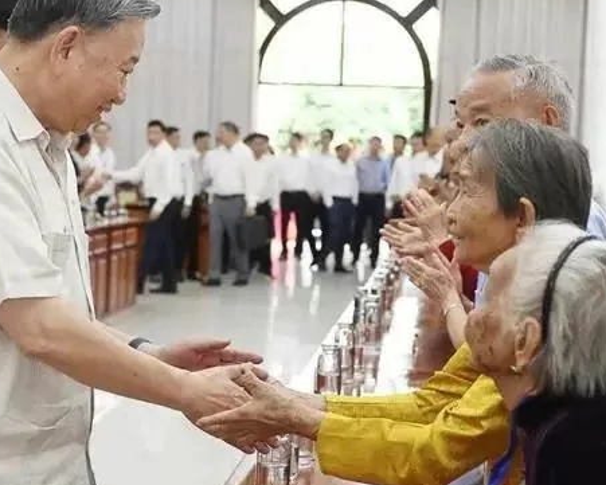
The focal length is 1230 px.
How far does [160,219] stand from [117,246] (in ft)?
5.39

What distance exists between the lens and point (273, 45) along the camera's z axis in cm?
1665

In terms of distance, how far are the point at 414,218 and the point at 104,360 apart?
5.74ft

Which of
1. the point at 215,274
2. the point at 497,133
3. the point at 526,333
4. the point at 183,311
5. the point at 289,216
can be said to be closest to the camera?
the point at 526,333

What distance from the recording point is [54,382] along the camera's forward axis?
1767mm

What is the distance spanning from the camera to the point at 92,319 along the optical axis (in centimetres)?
183

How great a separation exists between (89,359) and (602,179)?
10733 millimetres

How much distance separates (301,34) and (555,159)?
593 inches

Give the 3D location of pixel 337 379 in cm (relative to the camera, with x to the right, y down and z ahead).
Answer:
(9, 34, 309)

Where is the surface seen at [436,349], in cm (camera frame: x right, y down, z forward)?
(43, 35, 396)

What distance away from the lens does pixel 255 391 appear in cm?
201

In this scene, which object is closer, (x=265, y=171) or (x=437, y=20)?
(x=265, y=171)

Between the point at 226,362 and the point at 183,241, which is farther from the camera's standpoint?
the point at 183,241

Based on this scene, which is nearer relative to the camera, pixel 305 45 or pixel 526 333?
pixel 526 333

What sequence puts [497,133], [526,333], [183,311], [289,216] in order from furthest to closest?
1. [289,216]
2. [183,311]
3. [497,133]
4. [526,333]

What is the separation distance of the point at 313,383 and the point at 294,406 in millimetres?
1189

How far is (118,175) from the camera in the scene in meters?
12.2

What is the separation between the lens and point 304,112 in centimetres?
1683

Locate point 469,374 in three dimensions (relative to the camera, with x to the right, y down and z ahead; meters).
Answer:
(0.30, 0.24, 2.20)

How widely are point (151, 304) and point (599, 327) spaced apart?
9120mm

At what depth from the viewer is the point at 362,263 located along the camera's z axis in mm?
14623

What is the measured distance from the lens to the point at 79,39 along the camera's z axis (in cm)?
173

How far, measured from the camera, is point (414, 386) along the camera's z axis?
11.0 feet
